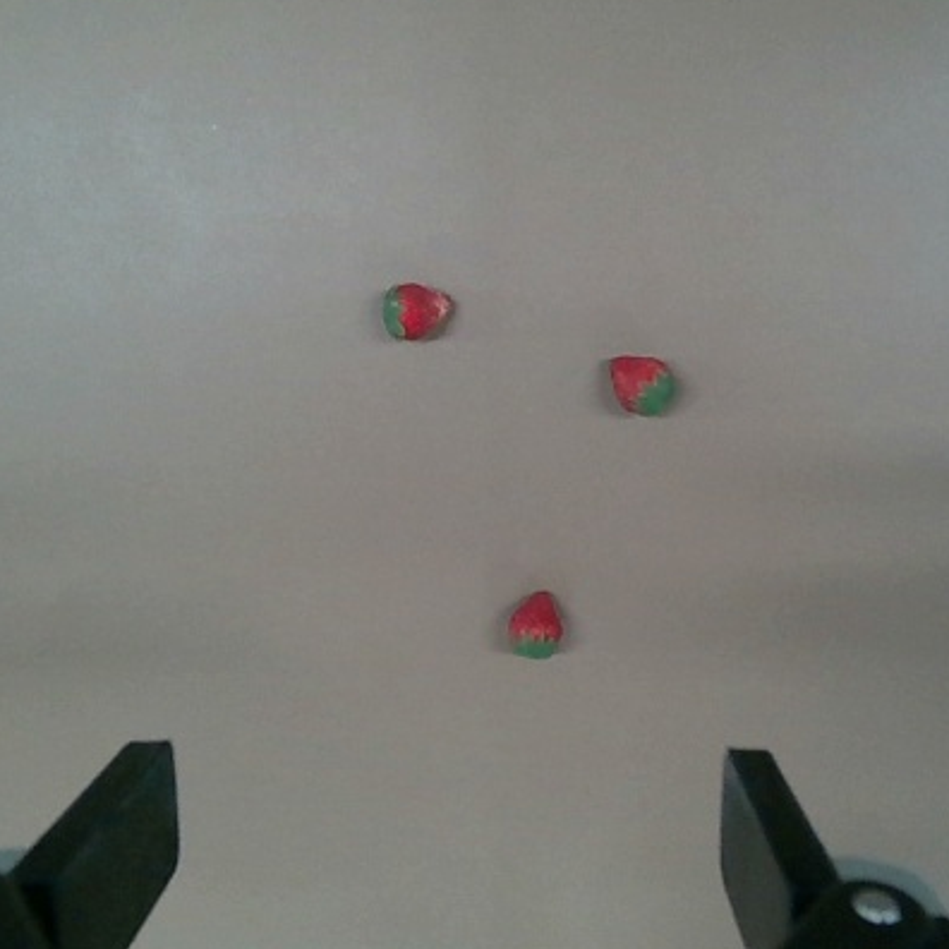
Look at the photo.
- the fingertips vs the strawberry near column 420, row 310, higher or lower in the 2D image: Lower.
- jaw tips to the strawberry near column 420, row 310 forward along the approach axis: 0.359m.
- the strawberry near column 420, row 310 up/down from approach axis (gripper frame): 0.083m up.
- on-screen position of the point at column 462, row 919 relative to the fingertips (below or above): Below.
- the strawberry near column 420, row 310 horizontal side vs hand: Left.
